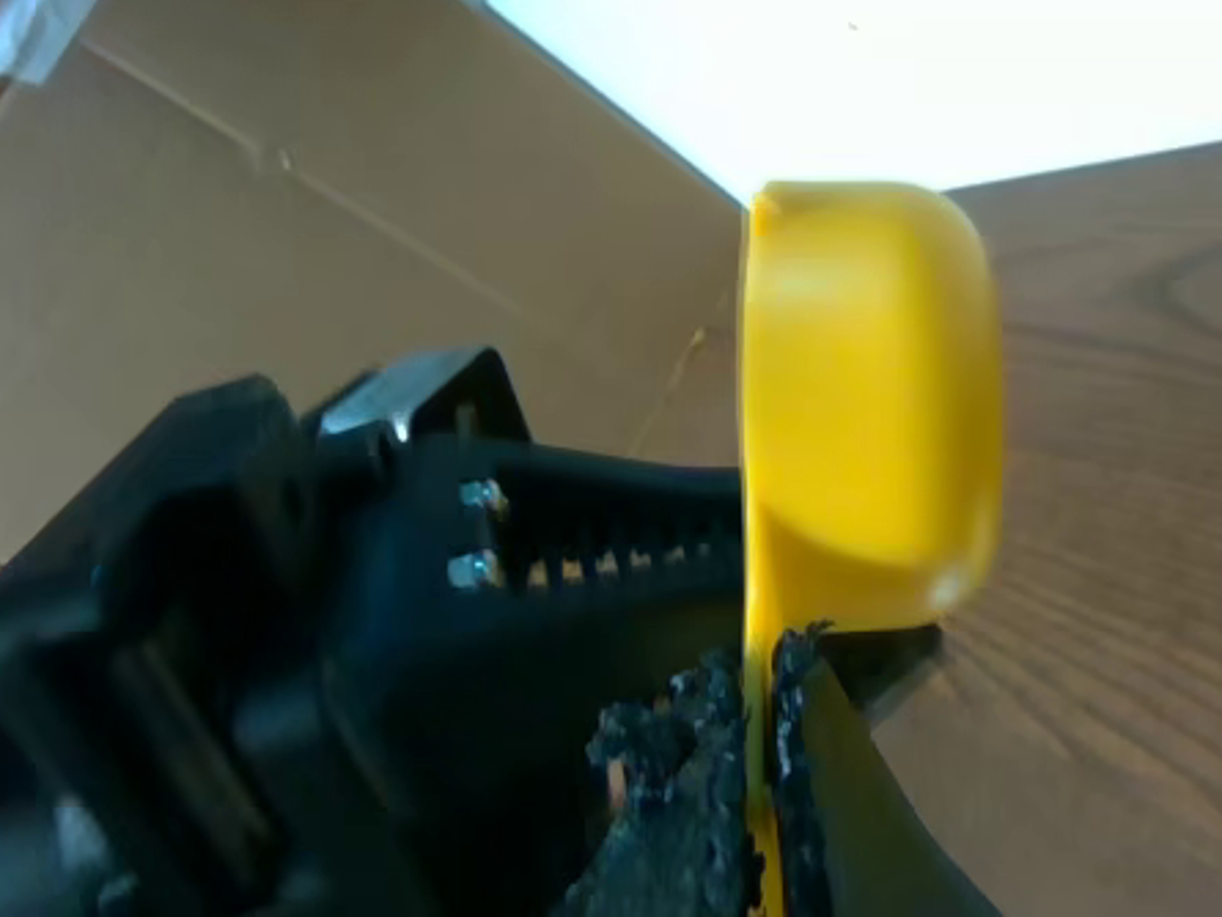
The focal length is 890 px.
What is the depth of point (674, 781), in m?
0.074
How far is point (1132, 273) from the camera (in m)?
0.511
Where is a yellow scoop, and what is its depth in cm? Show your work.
Position in the image: (869, 317)
Opposite edges: (748, 550), (992, 550)
Size in the image = 992 - 748 = 244 px
True size: about 2.9 cm
Distance = focal length * true size / size in the image = 890 * 2.9 / 244 = 10.6 cm
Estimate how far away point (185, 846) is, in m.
0.102
